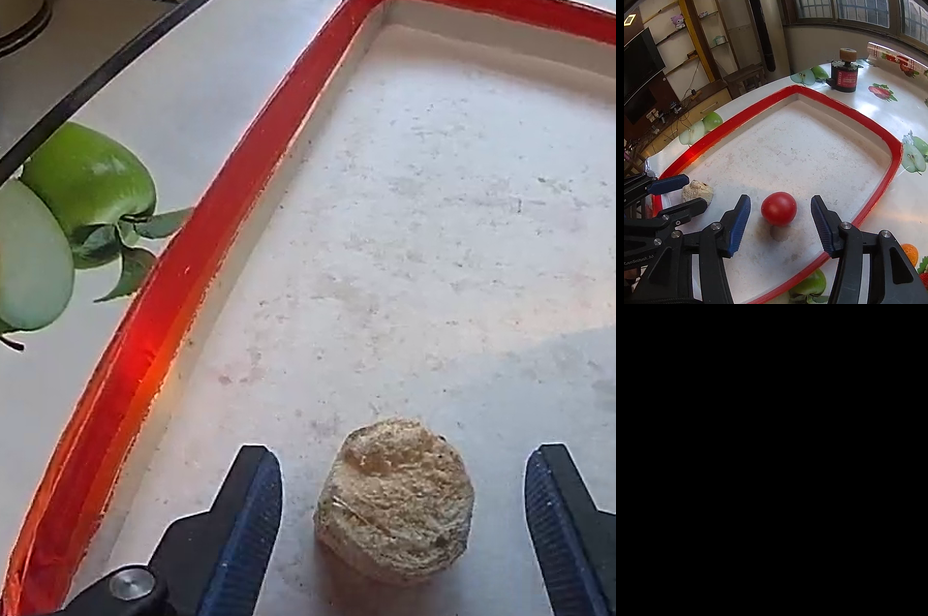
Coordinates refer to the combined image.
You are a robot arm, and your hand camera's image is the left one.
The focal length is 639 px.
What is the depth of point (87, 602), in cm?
7.0
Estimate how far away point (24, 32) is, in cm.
153.6
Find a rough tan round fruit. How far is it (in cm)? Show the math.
Location: (395, 516)
Edges: (325, 482), (471, 519)
Span in the image = √((471 − 325)² + (519 − 482)²) = 151 px
Real span ≈ 3.0 cm
Depth = focal length × real span / span in the image = 639 × 3.0 / 151 = 12.7 cm
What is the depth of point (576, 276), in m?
0.199
